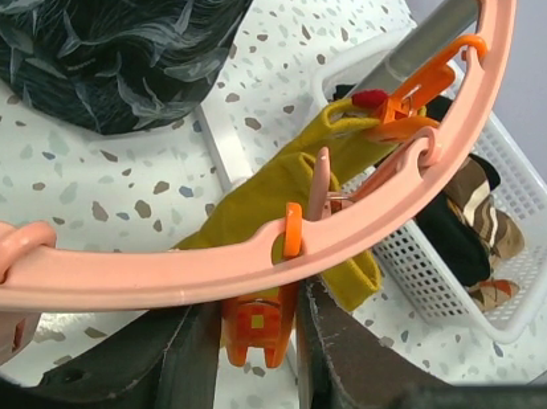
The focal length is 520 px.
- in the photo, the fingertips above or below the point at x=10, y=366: above
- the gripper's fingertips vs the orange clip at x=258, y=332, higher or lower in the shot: higher
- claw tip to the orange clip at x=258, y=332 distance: 2 cm
